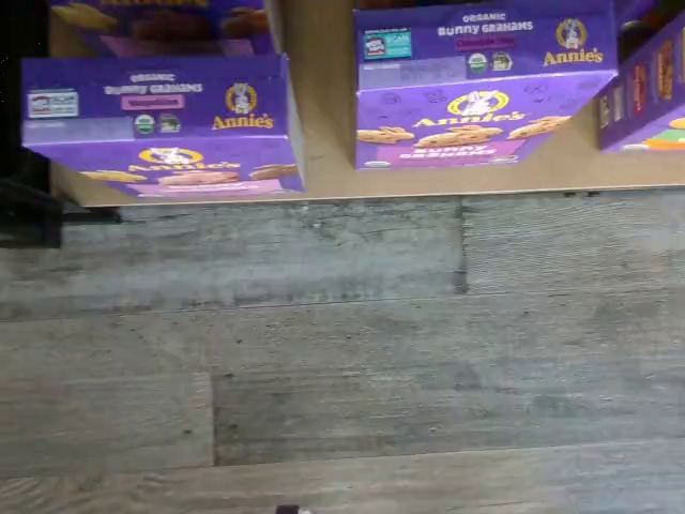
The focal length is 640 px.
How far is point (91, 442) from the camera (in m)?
0.59
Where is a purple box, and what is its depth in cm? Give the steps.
Position in the image: (465, 85)
Edge pixels: (358, 88), (610, 78)
Size in the image = sqrt((610 - 358)**2 + (88 - 78)**2) = 252 px
Actual size ~ 13.6 cm
Distance from the camera = focal length * actual size / size in the image = 640 * 13.6 / 252 = 34.5 cm
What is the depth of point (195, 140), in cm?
34.0
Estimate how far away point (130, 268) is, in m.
0.60
